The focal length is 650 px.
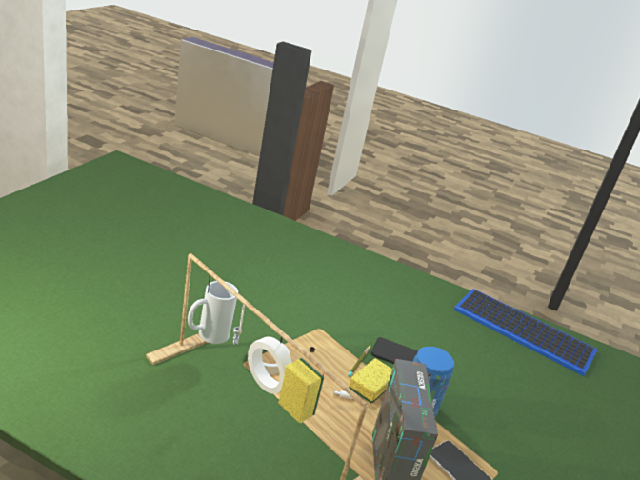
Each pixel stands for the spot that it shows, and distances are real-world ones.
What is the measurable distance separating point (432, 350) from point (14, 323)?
914 millimetres

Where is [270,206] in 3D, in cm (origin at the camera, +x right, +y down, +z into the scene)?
(-22.7, -15.3, 294.6)

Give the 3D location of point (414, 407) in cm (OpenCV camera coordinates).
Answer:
(16.4, 29.0, 113.5)

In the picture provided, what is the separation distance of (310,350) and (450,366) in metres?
0.337

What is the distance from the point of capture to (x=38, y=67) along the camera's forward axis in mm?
2290

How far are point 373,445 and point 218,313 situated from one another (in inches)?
16.03

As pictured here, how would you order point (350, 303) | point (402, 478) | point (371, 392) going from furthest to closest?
point (350, 303) > point (371, 392) > point (402, 478)

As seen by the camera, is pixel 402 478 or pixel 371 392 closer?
pixel 402 478

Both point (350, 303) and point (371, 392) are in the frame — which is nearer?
point (371, 392)

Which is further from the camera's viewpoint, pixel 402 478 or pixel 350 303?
pixel 350 303

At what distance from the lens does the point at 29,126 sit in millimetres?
2427

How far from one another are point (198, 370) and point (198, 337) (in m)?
0.098

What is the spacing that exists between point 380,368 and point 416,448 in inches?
14.57

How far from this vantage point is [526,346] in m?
1.702

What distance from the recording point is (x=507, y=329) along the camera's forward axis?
172.9 cm

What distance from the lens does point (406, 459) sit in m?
1.121

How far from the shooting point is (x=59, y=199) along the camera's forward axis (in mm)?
1903

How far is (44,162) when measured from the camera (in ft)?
8.098

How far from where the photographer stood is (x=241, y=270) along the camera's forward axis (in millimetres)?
1763

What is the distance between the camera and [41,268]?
1.604m

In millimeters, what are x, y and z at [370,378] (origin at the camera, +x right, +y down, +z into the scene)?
(112, 305, 1433)

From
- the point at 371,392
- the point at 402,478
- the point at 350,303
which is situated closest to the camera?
the point at 402,478

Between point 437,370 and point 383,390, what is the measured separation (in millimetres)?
162
